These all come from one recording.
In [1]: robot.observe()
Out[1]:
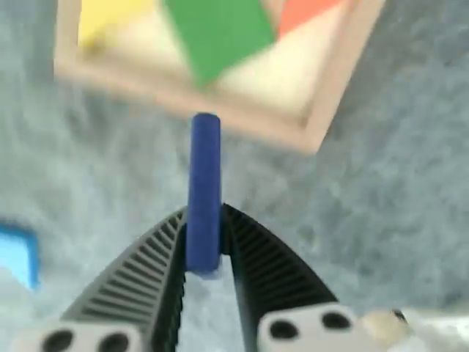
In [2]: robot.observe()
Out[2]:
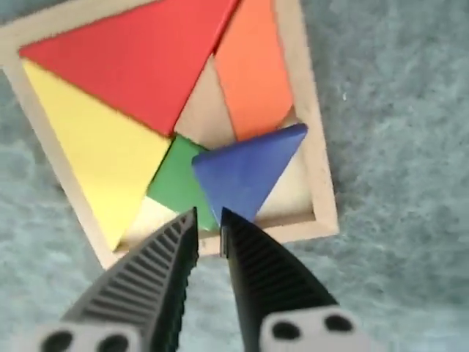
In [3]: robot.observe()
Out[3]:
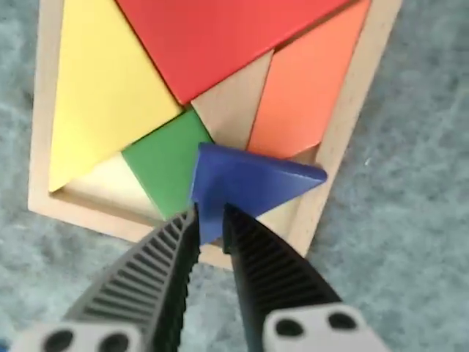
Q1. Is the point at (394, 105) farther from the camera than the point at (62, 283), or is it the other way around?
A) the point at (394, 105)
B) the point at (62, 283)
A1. B

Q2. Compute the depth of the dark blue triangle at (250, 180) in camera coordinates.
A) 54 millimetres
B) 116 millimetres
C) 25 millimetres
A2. B

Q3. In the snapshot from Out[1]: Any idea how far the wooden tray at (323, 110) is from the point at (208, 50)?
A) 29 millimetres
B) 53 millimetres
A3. B

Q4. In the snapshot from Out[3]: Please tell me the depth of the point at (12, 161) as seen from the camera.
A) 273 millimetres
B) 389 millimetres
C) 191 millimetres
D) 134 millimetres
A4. D

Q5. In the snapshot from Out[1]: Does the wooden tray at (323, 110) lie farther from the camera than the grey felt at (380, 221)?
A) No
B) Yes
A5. A

